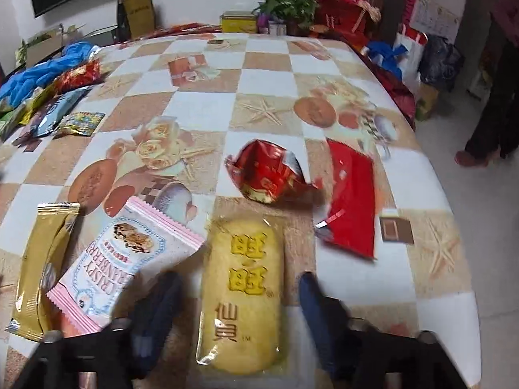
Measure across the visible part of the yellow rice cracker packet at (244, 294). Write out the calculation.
Actual span ≈ 3.7 cm
Edge pixels: (201, 291), (282, 297)
Apparent span = √((282 - 201)² + (297 - 291)²) = 81 px
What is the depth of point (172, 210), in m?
0.147
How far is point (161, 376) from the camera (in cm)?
9.5
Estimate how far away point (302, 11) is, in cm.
85.0
